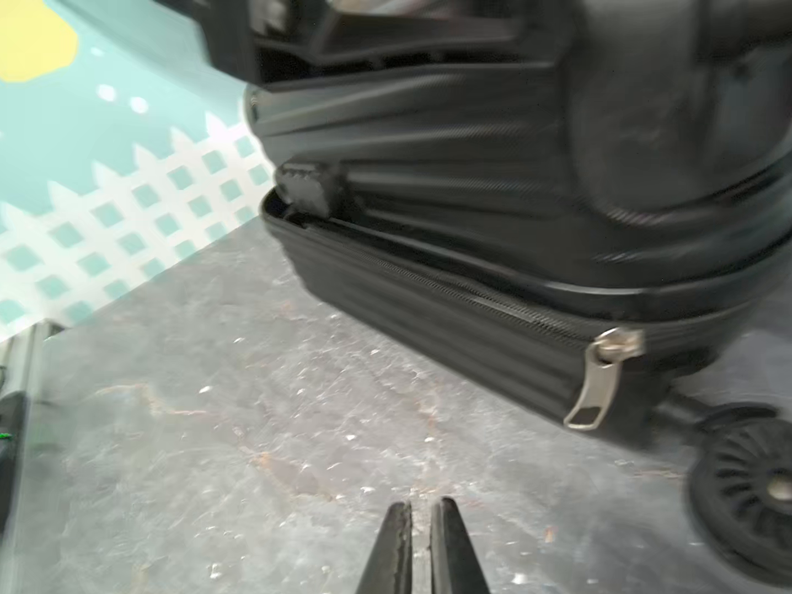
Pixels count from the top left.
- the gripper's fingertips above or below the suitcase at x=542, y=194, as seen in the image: below
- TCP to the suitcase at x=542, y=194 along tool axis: 0.069 metres
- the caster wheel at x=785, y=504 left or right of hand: right
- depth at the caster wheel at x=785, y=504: 0.142 metres
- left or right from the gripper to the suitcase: right
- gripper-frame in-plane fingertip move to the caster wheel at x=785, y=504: right: 0.138 metres, then down: 0.034 metres
